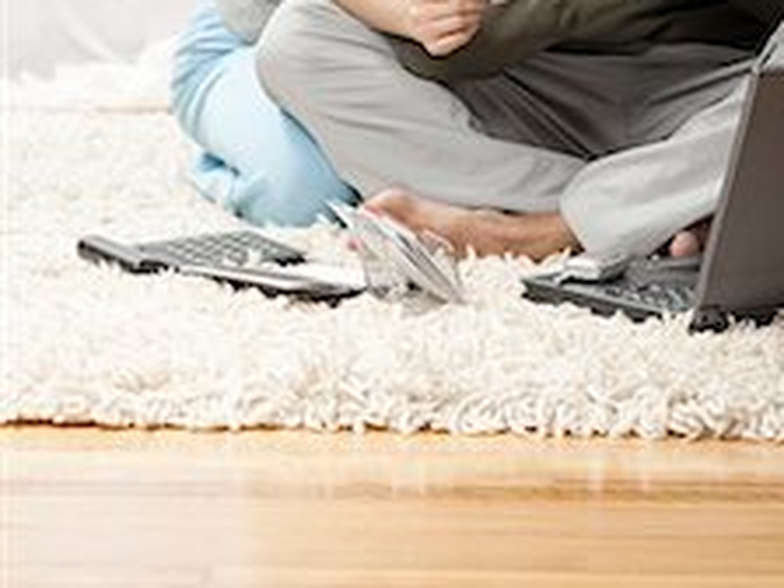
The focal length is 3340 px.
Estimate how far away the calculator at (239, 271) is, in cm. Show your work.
Edges: (84, 236), (367, 282)
Physical size ~ 27.8 cm
Size in pixels = sqrt((367 - 84)**2 + (282 - 236)**2) = 287 px
Depth = focal length * physical size / size in pixels = 3340 * 27.8 / 287 = 323.5 cm
